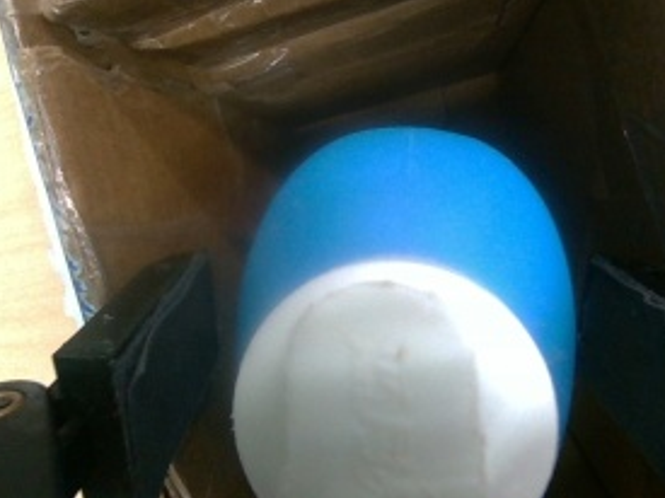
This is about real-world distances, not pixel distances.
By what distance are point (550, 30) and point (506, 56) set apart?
5.6 cm

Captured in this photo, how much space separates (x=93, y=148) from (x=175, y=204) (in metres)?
0.03

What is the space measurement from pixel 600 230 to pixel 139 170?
0.10 metres

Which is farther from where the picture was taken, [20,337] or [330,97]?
[20,337]

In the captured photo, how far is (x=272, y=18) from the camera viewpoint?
0.382ft

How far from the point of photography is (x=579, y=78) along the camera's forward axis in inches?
4.74

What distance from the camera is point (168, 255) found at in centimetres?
10.3

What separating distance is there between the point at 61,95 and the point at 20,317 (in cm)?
25.6

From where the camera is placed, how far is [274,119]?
0.19 metres

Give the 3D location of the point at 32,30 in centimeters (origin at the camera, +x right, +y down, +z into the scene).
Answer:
(-4.9, -3.6, 8.6)

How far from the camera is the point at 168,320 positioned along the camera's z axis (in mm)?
76

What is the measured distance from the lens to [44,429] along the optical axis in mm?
58

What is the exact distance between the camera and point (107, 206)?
93mm

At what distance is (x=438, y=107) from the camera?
0.737 ft

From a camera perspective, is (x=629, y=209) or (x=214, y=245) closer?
(x=629, y=209)

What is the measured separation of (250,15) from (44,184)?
5.6cm

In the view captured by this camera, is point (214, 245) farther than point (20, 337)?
No

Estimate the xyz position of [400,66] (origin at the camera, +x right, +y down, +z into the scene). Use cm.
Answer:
(2.3, -6.2, 17.6)

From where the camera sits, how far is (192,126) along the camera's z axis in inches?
5.17

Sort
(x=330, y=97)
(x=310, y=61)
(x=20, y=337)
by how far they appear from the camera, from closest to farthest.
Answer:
1. (x=310, y=61)
2. (x=330, y=97)
3. (x=20, y=337)

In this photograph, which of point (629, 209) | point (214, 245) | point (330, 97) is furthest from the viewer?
point (330, 97)

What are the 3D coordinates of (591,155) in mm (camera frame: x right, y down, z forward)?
(61, -22, 121)

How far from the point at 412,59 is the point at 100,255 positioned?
0.403 ft
